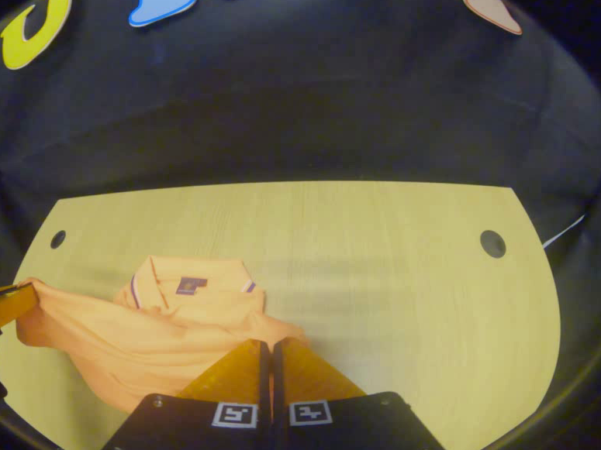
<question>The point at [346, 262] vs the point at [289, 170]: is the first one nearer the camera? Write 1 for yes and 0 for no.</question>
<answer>1</answer>
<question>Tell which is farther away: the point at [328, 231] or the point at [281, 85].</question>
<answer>the point at [328, 231]</answer>
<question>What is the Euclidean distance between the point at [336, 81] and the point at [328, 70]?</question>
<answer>2.4 cm</answer>
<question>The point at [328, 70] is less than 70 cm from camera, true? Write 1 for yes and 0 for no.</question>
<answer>1</answer>
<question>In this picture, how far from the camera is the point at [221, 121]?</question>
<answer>37.7 cm</answer>
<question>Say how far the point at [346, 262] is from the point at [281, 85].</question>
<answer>31.8 cm</answer>
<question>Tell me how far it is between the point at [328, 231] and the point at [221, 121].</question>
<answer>27.9 cm</answer>
